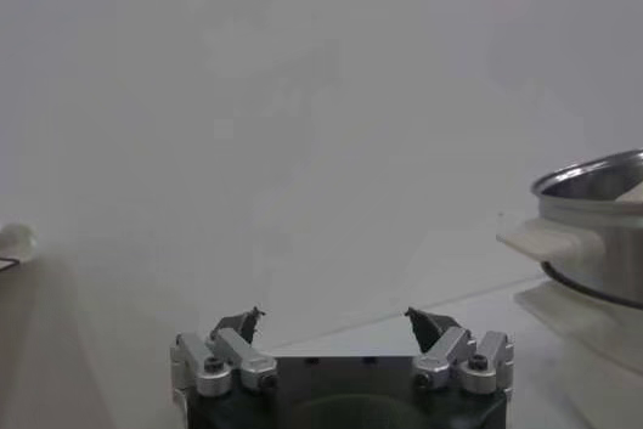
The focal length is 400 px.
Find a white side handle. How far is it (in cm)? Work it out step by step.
Position in the image: (550, 241)
Edges: (504, 231), (602, 255)
Size in pixels = √((602 − 504)² + (255 − 231)²) = 101 px
Real size ≈ 8.1 cm
Distance = focal length × real size ÷ size in pixels = 400 × 8.1 ÷ 101 = 32.1 cm
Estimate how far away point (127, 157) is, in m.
0.62
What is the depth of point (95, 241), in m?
0.64
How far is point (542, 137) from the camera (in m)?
0.66
